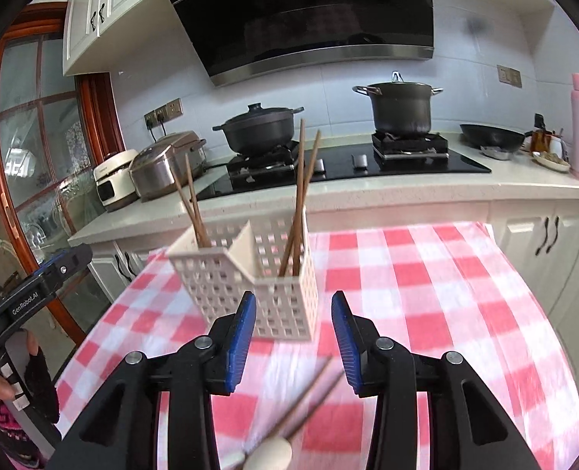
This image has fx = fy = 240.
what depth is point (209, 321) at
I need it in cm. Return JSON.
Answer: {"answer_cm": 28}
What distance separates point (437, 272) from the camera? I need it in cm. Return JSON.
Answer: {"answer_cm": 32}
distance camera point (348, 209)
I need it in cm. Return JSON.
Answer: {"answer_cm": 47}
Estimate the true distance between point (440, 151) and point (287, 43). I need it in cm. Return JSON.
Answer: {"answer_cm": 64}
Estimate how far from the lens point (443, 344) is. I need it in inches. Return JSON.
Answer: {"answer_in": 8}
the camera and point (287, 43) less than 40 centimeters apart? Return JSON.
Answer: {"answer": false}
